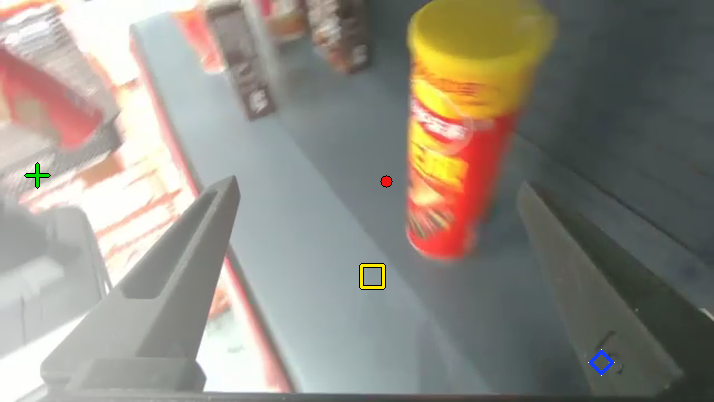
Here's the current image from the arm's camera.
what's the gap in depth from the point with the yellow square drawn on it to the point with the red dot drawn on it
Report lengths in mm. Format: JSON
{"estimate_mm": 70}

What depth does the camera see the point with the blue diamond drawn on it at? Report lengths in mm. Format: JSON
{"estimate_mm": 80}

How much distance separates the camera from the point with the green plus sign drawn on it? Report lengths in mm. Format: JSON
{"estimate_mm": 614}

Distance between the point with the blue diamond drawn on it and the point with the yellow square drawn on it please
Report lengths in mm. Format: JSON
{"estimate_mm": 276}

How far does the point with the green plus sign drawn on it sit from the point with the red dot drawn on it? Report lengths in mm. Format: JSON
{"estimate_mm": 608}

